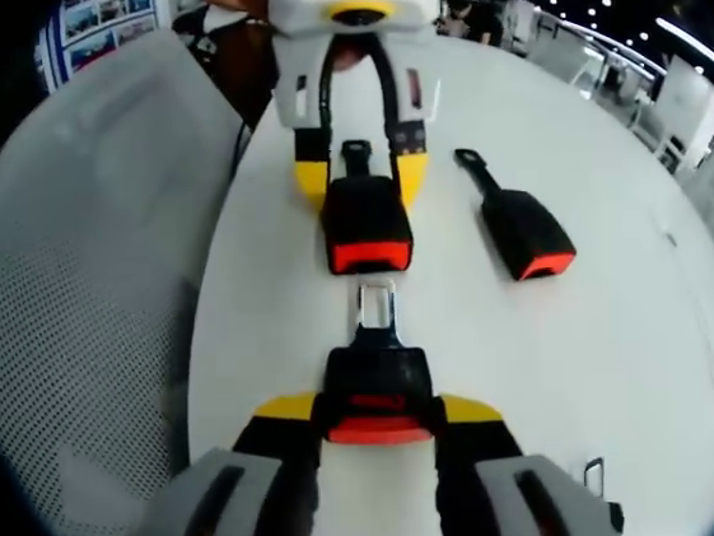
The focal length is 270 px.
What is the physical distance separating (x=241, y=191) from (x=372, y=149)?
0.419 ft

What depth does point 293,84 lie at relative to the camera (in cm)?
12.6

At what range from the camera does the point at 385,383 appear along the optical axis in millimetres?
107

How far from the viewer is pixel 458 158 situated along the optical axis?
0.234m

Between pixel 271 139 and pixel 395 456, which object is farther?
pixel 271 139

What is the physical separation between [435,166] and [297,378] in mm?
208

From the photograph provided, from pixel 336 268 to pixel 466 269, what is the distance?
84 millimetres

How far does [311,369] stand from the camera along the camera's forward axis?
0.436 ft

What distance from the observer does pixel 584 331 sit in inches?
5.33

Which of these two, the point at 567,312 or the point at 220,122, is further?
the point at 220,122

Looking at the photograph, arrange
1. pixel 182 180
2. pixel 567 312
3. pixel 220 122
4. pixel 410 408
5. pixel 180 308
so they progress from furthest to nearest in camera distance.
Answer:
1. pixel 220 122
2. pixel 182 180
3. pixel 180 308
4. pixel 567 312
5. pixel 410 408

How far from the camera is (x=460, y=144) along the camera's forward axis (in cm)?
25.3

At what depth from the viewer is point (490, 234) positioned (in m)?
0.182

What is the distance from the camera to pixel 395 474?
10.1 cm

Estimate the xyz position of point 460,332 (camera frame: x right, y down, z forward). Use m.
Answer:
(0.058, 0.037, 0.142)

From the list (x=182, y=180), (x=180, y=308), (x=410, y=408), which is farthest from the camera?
(x=182, y=180)

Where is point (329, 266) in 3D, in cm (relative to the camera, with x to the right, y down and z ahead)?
(-1.7, -0.1, 16.1)

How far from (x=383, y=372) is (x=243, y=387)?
0.254 ft

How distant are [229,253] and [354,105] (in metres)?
0.261

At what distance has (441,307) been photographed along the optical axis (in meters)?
0.151

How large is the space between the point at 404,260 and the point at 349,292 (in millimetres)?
37

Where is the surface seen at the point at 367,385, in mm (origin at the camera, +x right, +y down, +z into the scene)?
(4, 50, 107)
